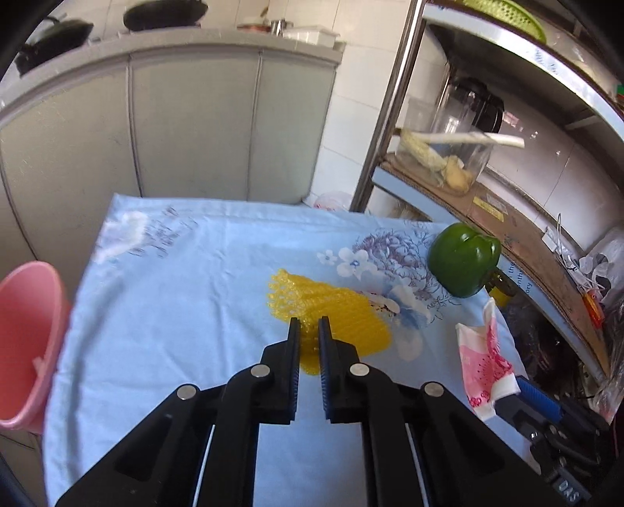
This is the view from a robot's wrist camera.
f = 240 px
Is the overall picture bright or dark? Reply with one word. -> Bright
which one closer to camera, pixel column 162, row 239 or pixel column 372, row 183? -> pixel column 162, row 239
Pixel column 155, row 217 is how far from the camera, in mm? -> 247
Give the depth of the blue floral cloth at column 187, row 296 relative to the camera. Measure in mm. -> 201
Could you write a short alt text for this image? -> A two-fingered black gripper reaches over a cloth-covered table in a kitchen.
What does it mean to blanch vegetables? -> Boil them briefly, then cool them quickly
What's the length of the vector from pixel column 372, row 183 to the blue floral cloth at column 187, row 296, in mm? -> 431
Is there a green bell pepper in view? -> Yes, there is.
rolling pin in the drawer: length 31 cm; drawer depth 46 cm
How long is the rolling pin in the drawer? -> 31 cm
